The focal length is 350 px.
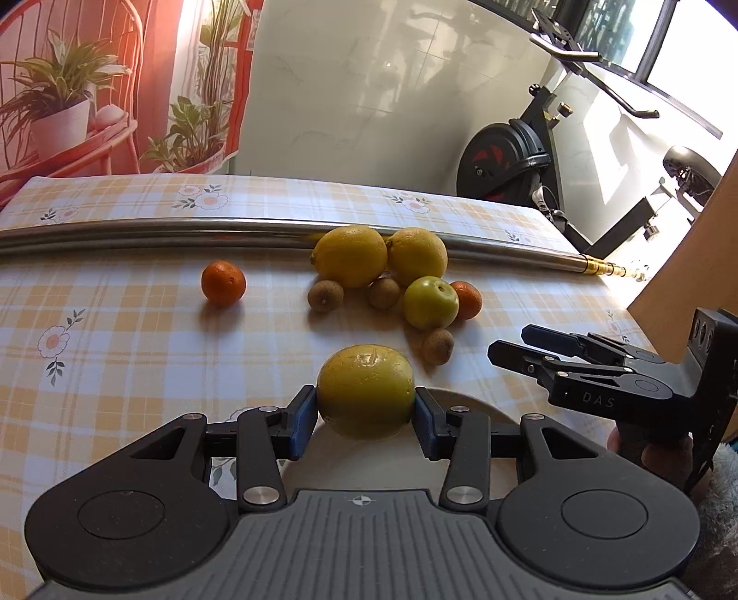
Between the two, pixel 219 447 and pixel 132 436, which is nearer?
pixel 219 447

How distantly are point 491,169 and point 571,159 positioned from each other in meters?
0.365

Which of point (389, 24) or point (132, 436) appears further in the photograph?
point (389, 24)

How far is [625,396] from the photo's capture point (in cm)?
14.4

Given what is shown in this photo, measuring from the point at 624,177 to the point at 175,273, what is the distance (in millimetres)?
1379

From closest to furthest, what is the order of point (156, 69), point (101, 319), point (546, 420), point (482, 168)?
1. point (546, 420)
2. point (101, 319)
3. point (156, 69)
4. point (482, 168)

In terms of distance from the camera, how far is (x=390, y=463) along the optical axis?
204 millimetres

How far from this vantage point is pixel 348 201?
16.54 inches

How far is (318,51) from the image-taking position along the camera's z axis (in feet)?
3.268

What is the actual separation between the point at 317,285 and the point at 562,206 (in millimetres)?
1036

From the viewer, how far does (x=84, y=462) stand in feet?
0.473

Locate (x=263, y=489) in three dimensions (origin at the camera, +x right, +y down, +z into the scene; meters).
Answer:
(-0.020, 0.037, 0.063)

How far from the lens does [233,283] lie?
0.243 m

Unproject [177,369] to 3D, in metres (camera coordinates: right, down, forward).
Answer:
(-0.126, 0.039, 0.211)

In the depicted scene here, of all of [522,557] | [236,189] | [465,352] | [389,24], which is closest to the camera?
[522,557]

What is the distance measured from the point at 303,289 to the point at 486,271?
222mm

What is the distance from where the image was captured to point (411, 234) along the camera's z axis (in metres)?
0.297

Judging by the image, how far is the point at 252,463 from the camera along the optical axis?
7.2 cm

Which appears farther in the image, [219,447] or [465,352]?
[465,352]

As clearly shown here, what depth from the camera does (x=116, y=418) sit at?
0.172 m

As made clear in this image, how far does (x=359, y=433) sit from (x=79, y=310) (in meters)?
0.246

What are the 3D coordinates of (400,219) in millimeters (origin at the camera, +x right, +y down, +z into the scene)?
(47, -116, 421)

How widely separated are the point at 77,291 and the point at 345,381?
0.258 metres
